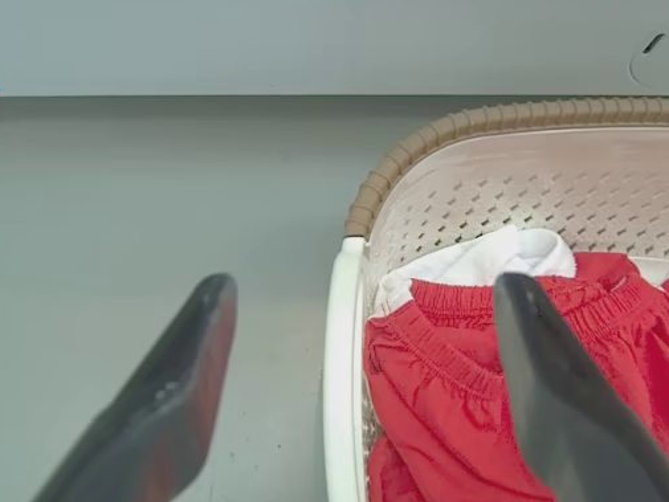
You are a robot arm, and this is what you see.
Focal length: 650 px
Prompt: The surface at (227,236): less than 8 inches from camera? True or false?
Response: False

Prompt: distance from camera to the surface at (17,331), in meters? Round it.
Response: 0.36 meters

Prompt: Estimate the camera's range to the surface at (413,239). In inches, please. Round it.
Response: 12 inches

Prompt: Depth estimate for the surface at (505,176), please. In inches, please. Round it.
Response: 11 inches

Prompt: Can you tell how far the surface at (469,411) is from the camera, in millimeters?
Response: 286 millimeters

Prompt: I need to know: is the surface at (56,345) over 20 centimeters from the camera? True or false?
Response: True

